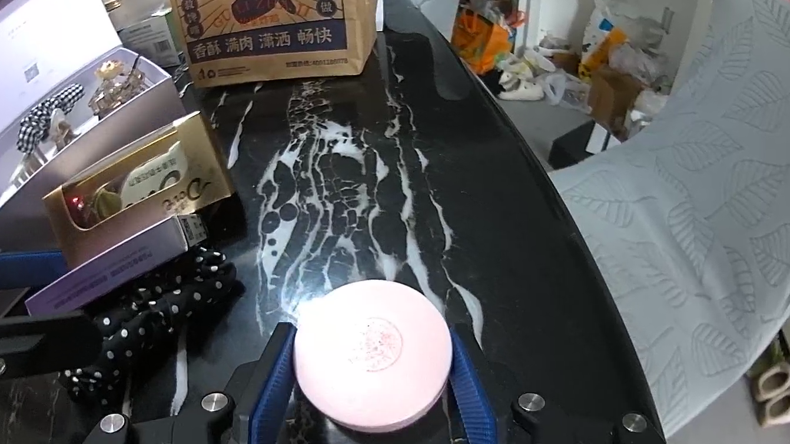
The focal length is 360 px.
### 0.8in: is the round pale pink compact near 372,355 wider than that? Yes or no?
Yes.

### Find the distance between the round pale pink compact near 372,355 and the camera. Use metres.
0.10

